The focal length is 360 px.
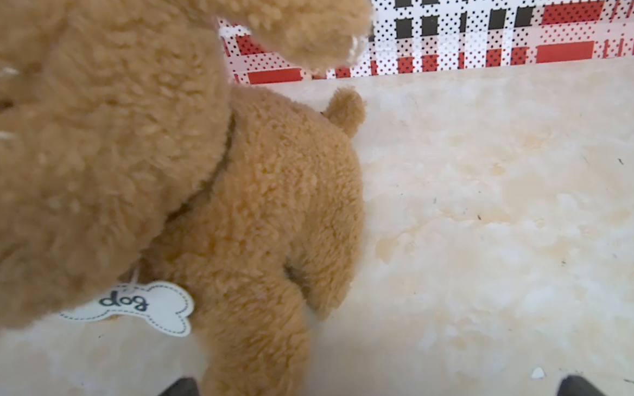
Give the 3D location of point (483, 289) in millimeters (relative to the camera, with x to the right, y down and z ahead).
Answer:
(102, 52, 209)

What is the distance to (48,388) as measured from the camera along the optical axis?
0.755ft

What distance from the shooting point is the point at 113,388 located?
0.221 metres

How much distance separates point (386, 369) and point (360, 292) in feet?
0.155

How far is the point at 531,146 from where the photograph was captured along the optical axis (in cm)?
28.5

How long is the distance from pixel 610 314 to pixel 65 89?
253 mm

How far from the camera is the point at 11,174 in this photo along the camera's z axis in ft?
0.305

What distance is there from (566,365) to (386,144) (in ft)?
0.687

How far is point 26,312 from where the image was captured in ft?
0.339

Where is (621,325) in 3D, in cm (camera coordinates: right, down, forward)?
(16.6, 6.6, 17.6)

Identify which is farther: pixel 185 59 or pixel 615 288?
pixel 615 288

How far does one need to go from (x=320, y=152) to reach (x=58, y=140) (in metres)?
0.125

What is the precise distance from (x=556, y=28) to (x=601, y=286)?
331 mm

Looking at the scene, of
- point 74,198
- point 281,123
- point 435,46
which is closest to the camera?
point 74,198

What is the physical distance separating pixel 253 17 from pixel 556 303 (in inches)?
8.13

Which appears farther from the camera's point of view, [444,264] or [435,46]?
[435,46]

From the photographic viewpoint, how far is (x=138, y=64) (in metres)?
0.107

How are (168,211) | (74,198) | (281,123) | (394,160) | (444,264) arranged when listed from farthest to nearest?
1. (394,160)
2. (444,264)
3. (281,123)
4. (168,211)
5. (74,198)

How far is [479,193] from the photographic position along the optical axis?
0.859ft

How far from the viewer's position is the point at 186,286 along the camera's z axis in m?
0.161

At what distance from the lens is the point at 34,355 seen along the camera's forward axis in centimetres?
24.7

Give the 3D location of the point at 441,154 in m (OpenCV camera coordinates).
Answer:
(0.108, -0.035, 0.300)

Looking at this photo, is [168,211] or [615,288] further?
[615,288]
